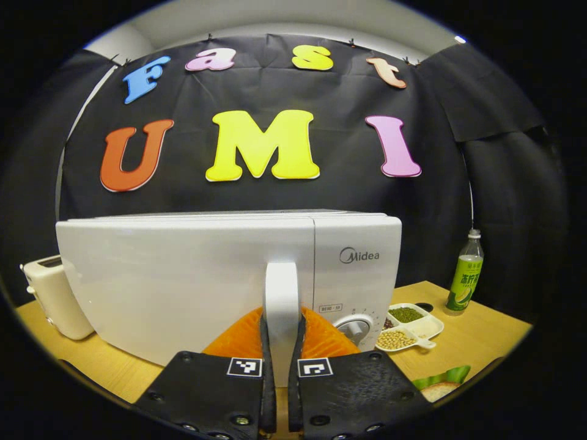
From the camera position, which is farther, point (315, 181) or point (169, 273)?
point (315, 181)

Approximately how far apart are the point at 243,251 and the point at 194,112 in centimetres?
66.0

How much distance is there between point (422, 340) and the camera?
198mm

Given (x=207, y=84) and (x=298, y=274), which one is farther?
(x=207, y=84)

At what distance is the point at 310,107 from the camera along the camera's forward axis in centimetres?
56.5

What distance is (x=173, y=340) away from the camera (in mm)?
124

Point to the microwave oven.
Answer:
(172,281)

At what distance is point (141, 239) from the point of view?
118 mm

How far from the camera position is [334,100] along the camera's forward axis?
57.6 cm

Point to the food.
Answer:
[439, 388]

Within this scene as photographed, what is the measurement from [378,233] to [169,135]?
678 mm

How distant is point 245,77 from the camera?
536 millimetres

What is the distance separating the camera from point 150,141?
1.567 ft

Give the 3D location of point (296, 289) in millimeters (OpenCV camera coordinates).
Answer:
(2, 49, 114)

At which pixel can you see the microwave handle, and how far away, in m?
(281,299), 0.109 m

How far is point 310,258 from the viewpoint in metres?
0.133

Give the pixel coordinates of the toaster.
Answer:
(52,296)

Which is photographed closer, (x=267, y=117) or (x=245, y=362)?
(x=245, y=362)

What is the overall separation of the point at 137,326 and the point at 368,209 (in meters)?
0.608

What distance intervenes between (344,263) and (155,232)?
14.4cm

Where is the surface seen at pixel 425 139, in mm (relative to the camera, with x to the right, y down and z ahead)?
(544, -376, 600)
